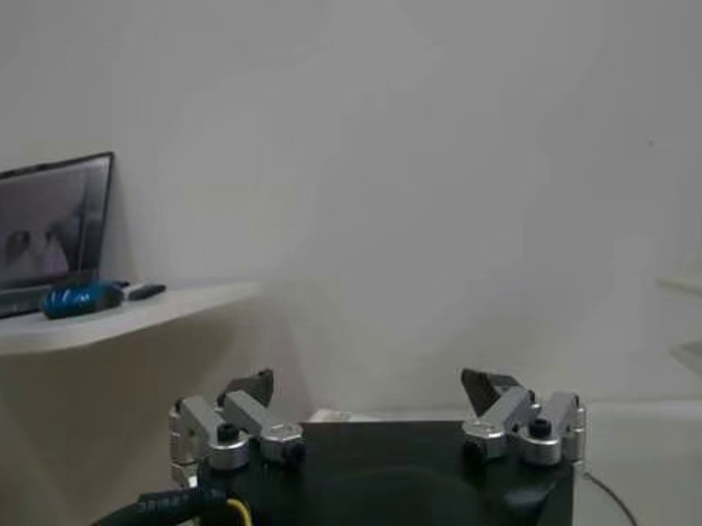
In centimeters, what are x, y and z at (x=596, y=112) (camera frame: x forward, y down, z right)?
(60.1, -19.0, 31.0)

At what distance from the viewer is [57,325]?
1.215 ft

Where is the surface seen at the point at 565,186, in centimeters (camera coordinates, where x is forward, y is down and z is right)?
(61.2, -9.8, 27.6)

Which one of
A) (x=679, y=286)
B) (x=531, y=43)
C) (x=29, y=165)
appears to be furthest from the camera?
(x=29, y=165)

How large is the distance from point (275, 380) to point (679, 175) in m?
0.604

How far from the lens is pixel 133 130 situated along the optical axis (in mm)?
725

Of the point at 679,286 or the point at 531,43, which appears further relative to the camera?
the point at 531,43

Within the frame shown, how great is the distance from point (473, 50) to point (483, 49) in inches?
0.50

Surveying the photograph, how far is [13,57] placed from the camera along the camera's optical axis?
760 millimetres

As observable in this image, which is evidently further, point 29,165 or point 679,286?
point 29,165

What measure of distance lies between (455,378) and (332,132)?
38.4 cm

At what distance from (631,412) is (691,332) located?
0.133 metres

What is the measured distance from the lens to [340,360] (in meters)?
0.683

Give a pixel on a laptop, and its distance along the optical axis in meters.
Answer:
[12,240], 0.715 meters

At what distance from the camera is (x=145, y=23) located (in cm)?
71.2

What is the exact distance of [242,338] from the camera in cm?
70.8

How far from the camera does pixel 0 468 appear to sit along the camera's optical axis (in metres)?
0.807

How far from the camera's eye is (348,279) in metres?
0.673
